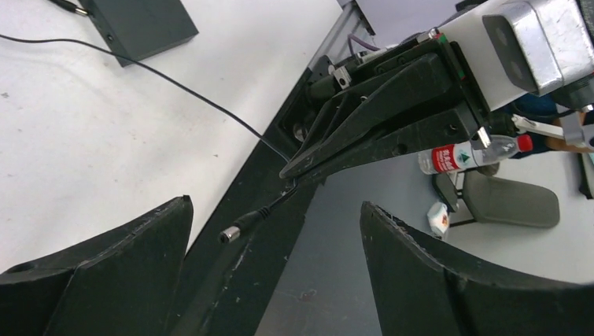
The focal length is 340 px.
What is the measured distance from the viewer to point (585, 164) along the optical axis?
2.265 meters

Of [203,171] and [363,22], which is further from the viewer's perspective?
[363,22]

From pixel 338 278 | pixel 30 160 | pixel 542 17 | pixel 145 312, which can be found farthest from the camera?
pixel 338 278

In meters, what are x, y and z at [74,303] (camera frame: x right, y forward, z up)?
(-0.046, 0.068, -0.028)

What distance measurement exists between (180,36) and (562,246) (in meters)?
2.490

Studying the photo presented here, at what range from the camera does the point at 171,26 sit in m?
0.380

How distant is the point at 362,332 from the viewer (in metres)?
0.570

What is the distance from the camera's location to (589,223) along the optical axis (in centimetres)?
207.5

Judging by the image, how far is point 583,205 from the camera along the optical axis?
215.5 centimetres

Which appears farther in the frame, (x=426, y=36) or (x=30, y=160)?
(x=30, y=160)

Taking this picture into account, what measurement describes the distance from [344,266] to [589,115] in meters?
0.595

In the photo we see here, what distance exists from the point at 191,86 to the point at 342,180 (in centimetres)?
30.6

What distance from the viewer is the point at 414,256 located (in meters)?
0.086

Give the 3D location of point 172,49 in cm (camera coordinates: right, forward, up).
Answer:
(-15.0, 40.3, 14.3)

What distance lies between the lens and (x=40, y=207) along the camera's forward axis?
0.931 ft

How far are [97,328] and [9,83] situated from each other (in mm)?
309

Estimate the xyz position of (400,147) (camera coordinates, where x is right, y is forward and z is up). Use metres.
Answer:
(0.065, 0.218, 0.013)

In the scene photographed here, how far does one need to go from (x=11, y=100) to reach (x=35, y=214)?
0.329ft

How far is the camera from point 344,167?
0.229m

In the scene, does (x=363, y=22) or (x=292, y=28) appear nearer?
(x=292, y=28)

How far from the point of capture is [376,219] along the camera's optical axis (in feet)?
0.398

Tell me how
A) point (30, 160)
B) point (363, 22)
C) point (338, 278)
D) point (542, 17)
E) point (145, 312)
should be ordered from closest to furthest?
point (145, 312) < point (542, 17) < point (30, 160) < point (338, 278) < point (363, 22)
